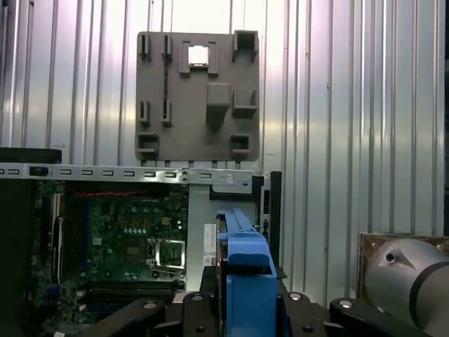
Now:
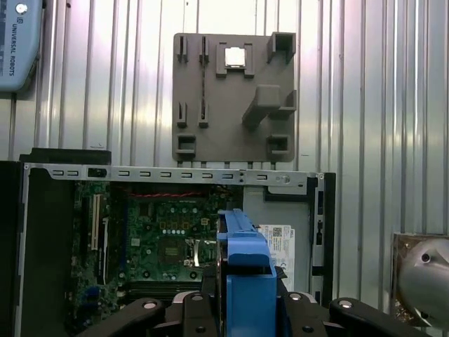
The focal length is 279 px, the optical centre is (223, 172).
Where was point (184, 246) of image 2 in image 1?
[146, 245]
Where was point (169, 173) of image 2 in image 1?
[111, 172]
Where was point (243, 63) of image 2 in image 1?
[206, 62]
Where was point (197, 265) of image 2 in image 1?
[159, 264]
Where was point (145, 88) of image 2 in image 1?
[109, 87]
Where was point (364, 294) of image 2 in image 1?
[330, 294]
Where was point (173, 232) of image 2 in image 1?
[135, 231]
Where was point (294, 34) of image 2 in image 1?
[256, 32]
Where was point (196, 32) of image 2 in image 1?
[160, 31]
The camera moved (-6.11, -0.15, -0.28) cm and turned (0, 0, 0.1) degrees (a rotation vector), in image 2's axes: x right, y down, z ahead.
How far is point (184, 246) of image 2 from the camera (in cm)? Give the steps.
Match in image 1: (146, 245)
Lens distortion: small
Corrected for the turn = (146, 245) rotated by (0, 0, -0.1) degrees = (146, 245)
Shift in x = 146 - 184 = -38 px
Pixels from centre = 146 - 223 = -77 px
Depth = (focal length * move right - pixels from centre * move ahead) / shift = (279 * (-6.11) - (-77) * (-0.28)) / (-38) = (-1704.69 - 21.56) / (-38) = -1726.25 / (-38) = 45.4 cm
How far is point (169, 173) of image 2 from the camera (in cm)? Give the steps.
Match in image 1: (111, 172)
Lens distortion: small
Corrected for the turn = (111, 172) rotated by (0, 0, -0.1) degrees = (111, 172)
Shift in x = 111 - 169 = -58 px
Pixels from centre = 111 - 223 = -112 px
Depth = (focal length * move right - pixels from centre * move ahead) / shift = (279 * (-6.11) - (-112) * (-0.28)) / (-58) = (-1704.69 - 31.36) / (-58) = -1736.05 / (-58) = 29.9 cm
